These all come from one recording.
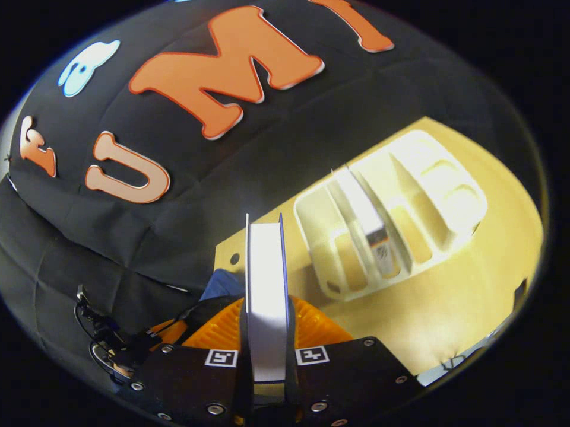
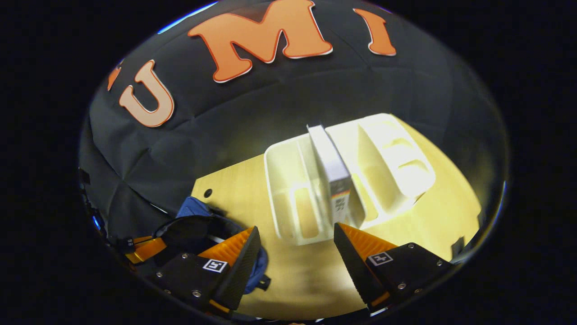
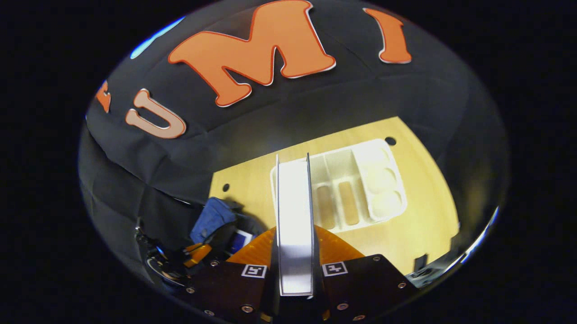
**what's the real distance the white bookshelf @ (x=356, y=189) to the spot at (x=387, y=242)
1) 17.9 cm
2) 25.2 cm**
2

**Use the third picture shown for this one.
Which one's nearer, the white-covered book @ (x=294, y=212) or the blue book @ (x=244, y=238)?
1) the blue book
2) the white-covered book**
2

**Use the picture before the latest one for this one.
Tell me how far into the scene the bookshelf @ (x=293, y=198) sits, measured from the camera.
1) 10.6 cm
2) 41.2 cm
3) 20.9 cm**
2

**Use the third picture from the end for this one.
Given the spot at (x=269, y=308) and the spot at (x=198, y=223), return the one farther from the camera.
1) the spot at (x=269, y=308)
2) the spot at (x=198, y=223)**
2

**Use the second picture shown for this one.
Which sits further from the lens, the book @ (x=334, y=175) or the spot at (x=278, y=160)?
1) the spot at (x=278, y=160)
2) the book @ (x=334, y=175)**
1

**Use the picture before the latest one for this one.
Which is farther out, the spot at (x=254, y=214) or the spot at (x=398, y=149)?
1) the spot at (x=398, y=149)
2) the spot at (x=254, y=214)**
2

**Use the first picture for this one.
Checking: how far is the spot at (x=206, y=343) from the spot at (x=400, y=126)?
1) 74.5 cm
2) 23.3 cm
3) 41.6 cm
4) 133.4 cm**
1

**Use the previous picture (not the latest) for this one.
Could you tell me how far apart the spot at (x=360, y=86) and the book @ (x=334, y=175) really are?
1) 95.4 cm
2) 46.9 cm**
2

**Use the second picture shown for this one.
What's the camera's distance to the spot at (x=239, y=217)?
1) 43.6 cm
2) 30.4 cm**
1

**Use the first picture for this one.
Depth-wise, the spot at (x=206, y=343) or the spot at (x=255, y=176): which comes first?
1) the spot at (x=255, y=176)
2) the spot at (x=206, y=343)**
2

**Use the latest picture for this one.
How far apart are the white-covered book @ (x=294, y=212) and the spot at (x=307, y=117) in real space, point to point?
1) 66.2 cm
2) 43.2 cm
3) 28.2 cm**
2

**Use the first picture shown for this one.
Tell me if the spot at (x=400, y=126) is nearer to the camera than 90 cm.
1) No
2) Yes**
2

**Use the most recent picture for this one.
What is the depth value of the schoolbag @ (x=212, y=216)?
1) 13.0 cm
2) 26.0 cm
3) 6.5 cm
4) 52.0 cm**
4

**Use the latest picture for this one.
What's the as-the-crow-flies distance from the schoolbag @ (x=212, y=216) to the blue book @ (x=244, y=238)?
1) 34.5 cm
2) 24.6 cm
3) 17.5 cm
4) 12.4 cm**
3

